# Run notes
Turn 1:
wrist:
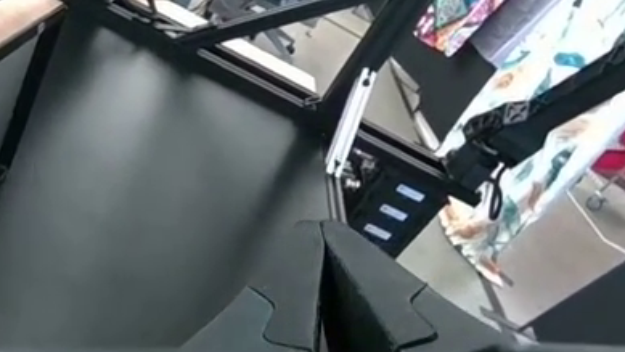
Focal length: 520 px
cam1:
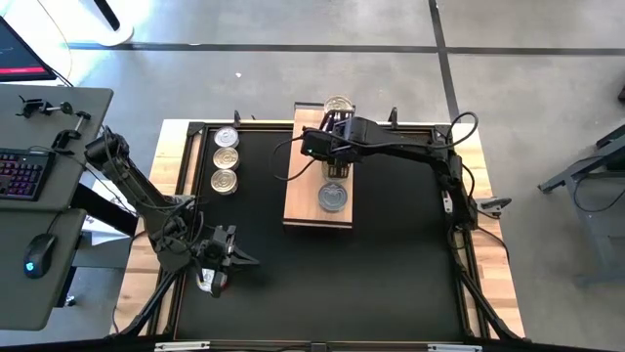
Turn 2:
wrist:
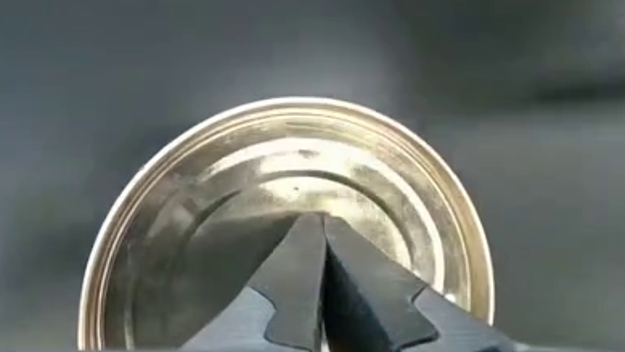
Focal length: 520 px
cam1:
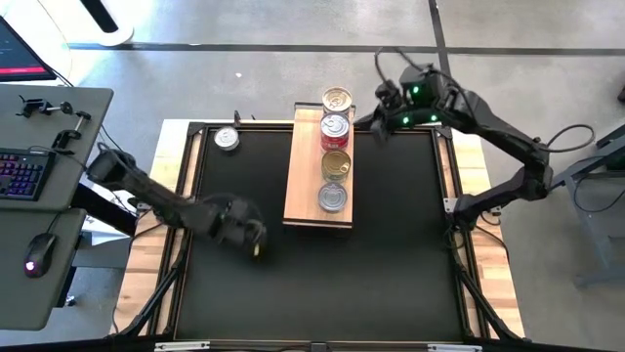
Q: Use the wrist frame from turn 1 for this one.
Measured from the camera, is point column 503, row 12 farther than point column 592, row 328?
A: Yes.
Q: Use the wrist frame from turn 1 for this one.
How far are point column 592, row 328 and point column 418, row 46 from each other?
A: 2.89 meters.
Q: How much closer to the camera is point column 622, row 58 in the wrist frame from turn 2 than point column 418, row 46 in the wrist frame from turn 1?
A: 4.32 meters.
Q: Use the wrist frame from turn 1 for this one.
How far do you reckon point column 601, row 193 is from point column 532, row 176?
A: 1.87 meters.
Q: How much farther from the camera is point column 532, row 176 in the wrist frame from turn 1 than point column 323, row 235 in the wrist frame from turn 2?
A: 2.53 meters.
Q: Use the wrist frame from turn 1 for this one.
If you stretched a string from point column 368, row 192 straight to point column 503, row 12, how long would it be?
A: 3.28 meters.
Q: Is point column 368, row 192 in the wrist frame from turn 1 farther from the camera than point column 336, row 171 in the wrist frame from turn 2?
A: Yes.
